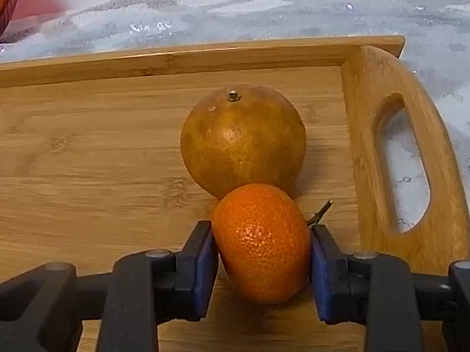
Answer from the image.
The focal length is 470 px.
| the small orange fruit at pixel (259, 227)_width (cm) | 2.6 |
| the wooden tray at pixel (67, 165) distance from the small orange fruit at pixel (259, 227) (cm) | 16.1 |
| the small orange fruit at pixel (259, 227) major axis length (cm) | 3.6 |
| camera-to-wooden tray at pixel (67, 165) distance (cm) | 24.6 |
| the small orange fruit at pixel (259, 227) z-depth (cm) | 12.6 |
